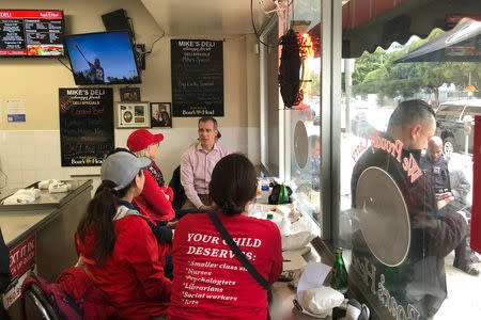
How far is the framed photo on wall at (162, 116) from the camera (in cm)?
503.9
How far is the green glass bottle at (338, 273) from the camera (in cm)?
162.0
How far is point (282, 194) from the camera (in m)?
2.910
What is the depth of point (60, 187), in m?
3.475
